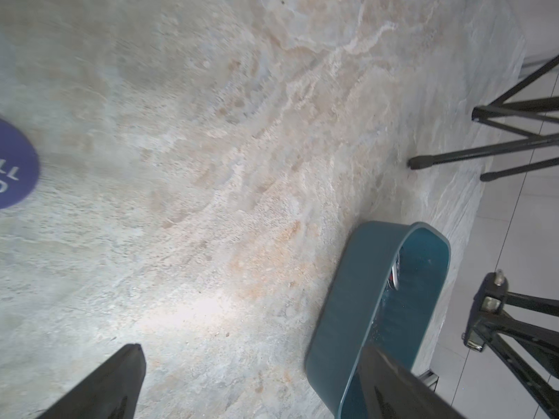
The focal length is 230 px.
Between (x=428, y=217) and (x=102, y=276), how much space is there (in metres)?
0.480

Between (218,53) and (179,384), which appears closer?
(218,53)

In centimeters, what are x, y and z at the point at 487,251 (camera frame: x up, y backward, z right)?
(-8.9, -57.7, 45.8)

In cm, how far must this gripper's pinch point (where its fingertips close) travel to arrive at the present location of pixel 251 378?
19.9

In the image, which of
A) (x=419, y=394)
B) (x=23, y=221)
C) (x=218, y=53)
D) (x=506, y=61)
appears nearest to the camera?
(x=419, y=394)

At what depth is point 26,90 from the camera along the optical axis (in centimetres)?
11.2

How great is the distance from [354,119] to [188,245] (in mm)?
215

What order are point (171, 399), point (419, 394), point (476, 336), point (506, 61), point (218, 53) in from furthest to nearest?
point (506, 61), point (476, 336), point (171, 399), point (218, 53), point (419, 394)

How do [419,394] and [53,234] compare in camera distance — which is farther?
[53,234]

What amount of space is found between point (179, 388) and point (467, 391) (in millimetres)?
725

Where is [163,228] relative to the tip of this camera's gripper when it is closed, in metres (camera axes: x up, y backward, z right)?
(0.040, -0.074, -0.077)

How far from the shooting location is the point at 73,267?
136mm

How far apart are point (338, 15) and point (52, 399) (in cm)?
37.0

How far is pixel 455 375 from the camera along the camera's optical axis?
0.623 m

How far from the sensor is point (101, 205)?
0.460 feet

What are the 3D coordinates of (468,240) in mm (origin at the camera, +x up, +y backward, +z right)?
(-70, -596, 433)

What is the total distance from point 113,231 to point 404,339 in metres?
0.398

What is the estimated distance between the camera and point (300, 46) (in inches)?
8.40

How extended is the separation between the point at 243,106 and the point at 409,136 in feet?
0.865

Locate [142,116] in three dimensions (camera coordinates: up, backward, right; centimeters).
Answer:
(5.7, -14.7, -9.1)

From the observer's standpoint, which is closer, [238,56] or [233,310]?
[238,56]

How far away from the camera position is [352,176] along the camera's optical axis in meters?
0.292

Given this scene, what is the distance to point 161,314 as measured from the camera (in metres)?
0.177

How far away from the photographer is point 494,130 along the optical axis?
53.8 centimetres

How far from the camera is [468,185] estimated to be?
1.713 feet

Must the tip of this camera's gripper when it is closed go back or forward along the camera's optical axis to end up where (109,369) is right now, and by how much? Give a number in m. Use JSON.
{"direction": "back", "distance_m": 0.023}

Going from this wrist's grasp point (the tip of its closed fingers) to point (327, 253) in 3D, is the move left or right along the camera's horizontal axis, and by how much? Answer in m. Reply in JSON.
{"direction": "right", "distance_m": 0.066}
